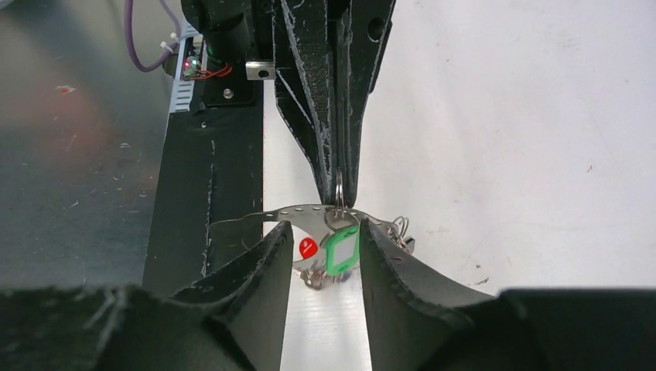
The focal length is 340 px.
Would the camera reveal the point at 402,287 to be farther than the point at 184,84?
No

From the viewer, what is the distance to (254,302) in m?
0.070

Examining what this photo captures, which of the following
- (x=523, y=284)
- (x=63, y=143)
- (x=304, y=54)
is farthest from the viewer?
(x=63, y=143)

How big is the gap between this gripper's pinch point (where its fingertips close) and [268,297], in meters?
0.065

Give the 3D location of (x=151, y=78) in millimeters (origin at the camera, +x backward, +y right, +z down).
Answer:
(-480, -257, -159)

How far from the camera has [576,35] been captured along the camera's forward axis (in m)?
0.525

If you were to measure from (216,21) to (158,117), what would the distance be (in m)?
0.150

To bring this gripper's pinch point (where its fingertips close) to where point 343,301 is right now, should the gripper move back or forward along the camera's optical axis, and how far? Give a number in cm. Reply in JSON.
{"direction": "forward", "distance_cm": 19.6}

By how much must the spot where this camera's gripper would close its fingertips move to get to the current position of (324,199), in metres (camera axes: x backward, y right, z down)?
(-0.012, -0.001, -0.013)

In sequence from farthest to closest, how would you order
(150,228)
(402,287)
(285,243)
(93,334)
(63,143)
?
(63,143) → (150,228) → (285,243) → (402,287) → (93,334)

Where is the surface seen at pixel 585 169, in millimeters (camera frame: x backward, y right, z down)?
(-418, 325, -24)

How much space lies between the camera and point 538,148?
1.414 feet

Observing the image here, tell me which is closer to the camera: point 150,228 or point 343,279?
point 343,279

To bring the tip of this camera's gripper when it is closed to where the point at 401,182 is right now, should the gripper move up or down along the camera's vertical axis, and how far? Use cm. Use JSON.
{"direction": "up", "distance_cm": 2.6}

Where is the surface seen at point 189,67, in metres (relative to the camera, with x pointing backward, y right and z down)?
(-0.491, -0.205, -0.179)

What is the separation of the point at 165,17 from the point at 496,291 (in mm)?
616

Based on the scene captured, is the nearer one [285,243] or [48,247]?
[285,243]

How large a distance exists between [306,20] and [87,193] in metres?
0.391

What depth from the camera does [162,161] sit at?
0.418m

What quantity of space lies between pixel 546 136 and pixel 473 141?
0.332ft

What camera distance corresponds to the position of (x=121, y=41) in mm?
510

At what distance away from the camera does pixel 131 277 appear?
35.6 cm

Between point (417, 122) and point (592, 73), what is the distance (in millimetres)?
288

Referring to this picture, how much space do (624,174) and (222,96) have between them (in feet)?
1.744

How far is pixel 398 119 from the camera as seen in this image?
0.448 m

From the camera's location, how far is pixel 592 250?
37.1 centimetres

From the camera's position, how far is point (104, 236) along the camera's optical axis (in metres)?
0.375
